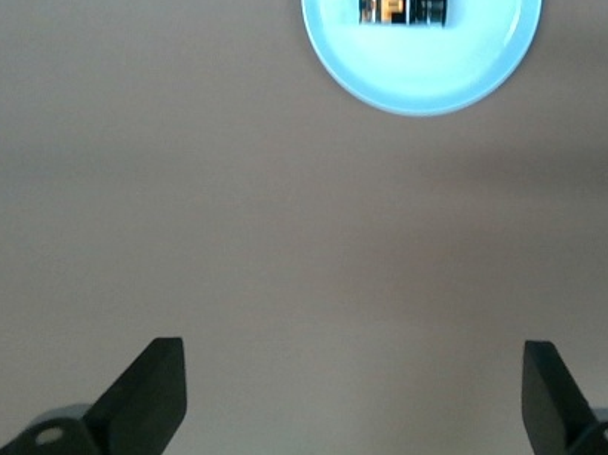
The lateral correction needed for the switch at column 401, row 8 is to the right.
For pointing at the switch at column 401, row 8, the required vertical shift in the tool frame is up.
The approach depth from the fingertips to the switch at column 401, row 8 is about 28.1 centimetres.
